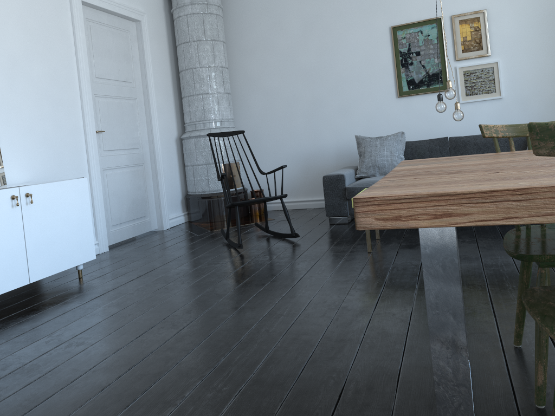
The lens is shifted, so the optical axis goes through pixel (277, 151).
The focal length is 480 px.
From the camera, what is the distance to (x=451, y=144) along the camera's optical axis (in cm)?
494

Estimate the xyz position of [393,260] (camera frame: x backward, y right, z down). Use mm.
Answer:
(-3091, 753, 711)

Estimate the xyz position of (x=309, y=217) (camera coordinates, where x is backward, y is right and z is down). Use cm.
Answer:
(-519, 34, 72)

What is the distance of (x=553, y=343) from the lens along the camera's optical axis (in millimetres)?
1781

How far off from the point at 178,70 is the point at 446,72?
126 inches

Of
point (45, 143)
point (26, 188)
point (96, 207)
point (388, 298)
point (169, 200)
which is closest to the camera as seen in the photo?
point (388, 298)

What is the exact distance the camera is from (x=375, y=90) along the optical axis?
5.54m

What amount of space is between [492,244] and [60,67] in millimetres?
3732

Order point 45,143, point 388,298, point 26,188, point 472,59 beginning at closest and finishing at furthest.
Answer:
point 388,298, point 26,188, point 45,143, point 472,59

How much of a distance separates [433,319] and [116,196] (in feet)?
13.6

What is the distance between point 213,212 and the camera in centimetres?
556

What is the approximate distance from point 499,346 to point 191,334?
51.2 inches

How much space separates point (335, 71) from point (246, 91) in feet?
3.82

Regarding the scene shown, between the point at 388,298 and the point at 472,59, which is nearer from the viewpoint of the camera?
the point at 388,298

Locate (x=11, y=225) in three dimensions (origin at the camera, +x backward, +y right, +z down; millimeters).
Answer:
(-2917, -1625, 452)

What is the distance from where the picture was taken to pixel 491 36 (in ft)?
16.7

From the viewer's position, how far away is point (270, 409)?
151 cm

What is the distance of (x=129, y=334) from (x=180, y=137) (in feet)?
12.5

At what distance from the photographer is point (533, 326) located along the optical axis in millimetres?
1911

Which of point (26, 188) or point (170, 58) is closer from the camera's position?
point (26, 188)

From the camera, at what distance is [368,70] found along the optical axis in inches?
219

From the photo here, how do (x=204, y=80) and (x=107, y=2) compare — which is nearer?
(x=107, y=2)

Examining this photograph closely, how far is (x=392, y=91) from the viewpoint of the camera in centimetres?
548
